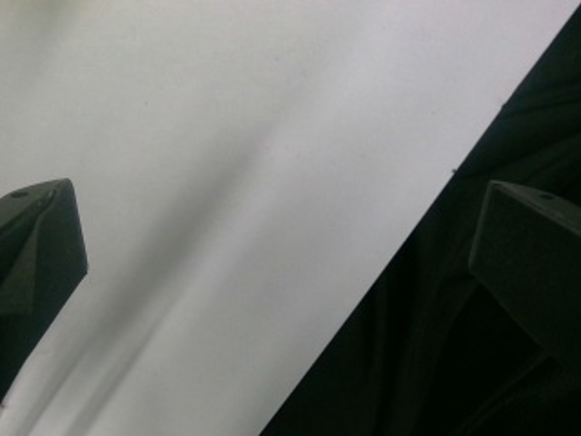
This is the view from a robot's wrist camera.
1. What distance separates the surface at (331, 42) from the camera?
155 mm.
2. What distance separates the surface at (440, 169) from the camera?
189 mm.
3. What distance separates the surface at (122, 257) from the camera?
153 mm.
